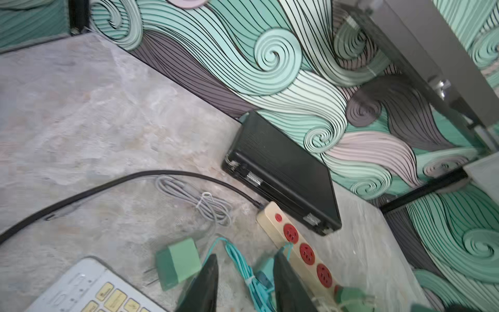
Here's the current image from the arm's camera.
If this photo were rotated 90 degrees clockwise, would the green charger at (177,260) end up above or below the beige power strip? Above.
If the green charger and the beige power strip traded places in a tray, with the green charger moving to where the beige power strip is, which way in the image would the green charger move, right or left? Right.
